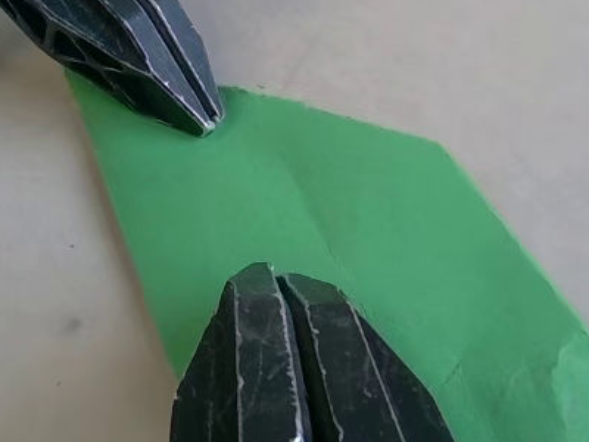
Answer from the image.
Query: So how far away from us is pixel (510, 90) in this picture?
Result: 5.2 inches
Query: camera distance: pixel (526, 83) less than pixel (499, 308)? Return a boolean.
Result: false
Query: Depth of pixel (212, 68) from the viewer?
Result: 5.3 inches
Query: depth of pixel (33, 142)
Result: 5.0 inches
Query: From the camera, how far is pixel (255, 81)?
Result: 5.2 inches
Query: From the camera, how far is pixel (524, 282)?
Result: 4.3 inches
